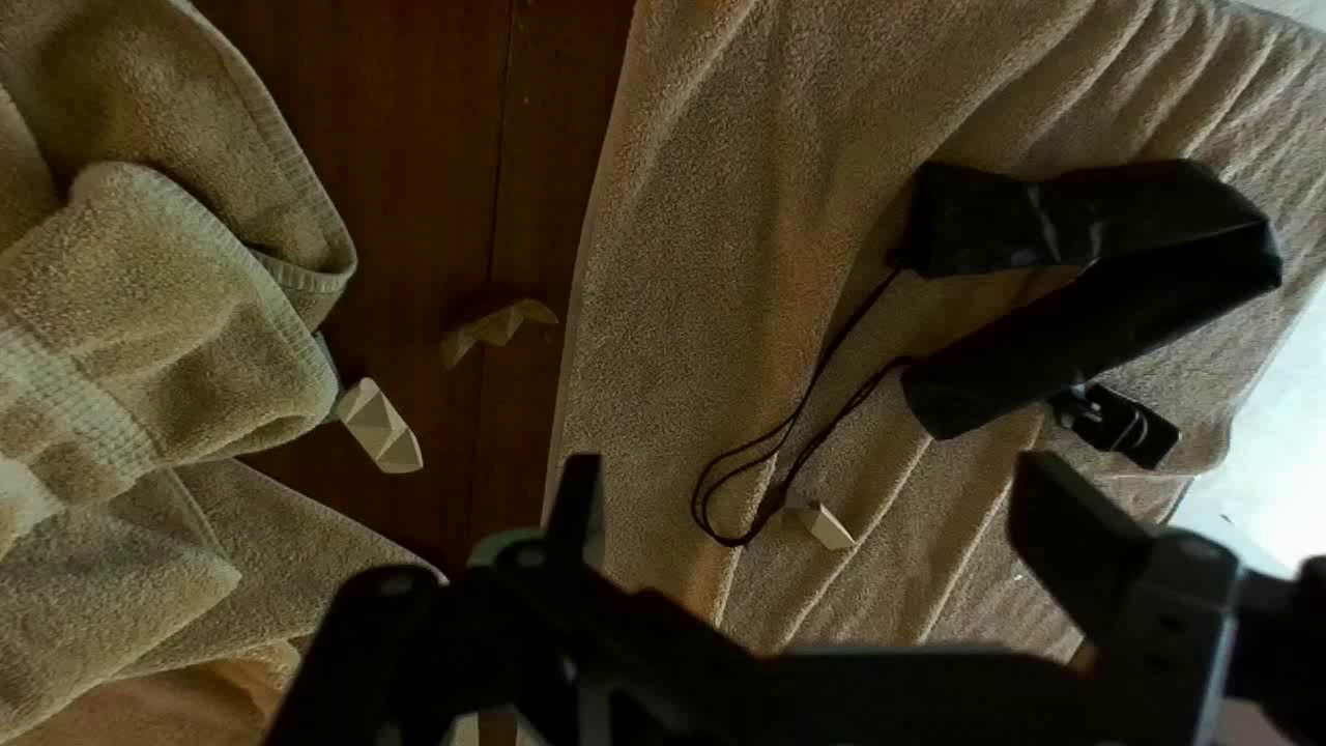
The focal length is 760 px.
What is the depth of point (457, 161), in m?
0.432
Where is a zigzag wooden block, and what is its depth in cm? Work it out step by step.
Position in the image: (499, 330)
Edges: (440, 352), (548, 307)
Apparent size = √((548 − 440)² + (352 − 307)²) = 117 px
Actual size ≈ 7.2 cm
Depth = focal length × actual size / apparent size = 760 × 7.2 / 117 = 46.8 cm
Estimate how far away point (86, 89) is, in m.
0.357
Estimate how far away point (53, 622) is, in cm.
39.8
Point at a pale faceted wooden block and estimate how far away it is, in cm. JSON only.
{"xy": [384, 426], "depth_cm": 48.4}
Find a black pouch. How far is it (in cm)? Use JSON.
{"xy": [1098, 280], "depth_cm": 55.9}
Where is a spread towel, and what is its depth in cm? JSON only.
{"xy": [715, 258], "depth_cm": 49.9}
